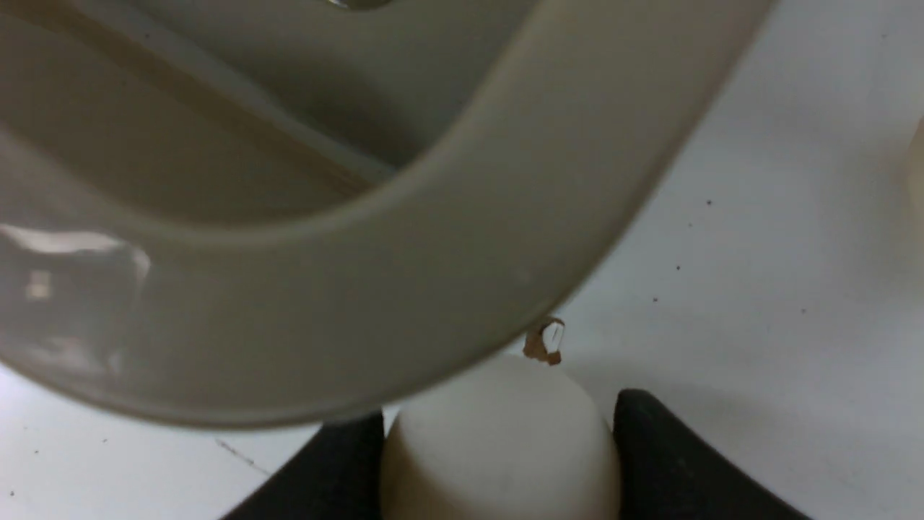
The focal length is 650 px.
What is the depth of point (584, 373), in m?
0.134
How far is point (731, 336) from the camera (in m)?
0.133
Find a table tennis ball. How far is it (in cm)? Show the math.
Position in the image: (498, 448)
Edge pixels: (388, 436), (611, 436)
Size in pixels = 611 − 388 = 223 px
True size ≈ 3.5 cm
Depth = focal length × true size / size in pixels = 650 × 3.5 / 223 = 10.2 cm
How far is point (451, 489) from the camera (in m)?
0.092
